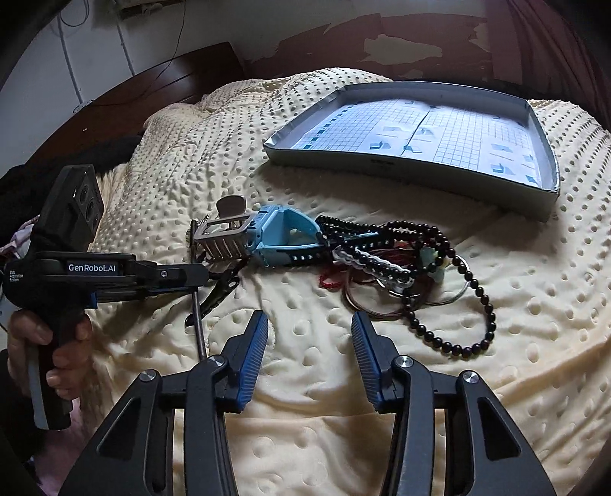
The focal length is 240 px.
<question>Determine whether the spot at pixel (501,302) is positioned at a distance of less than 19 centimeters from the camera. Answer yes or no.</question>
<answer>Yes</answer>
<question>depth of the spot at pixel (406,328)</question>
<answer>Approximately 11.6 centimeters</answer>
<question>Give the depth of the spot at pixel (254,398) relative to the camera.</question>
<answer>Approximately 10.9 centimeters</answer>
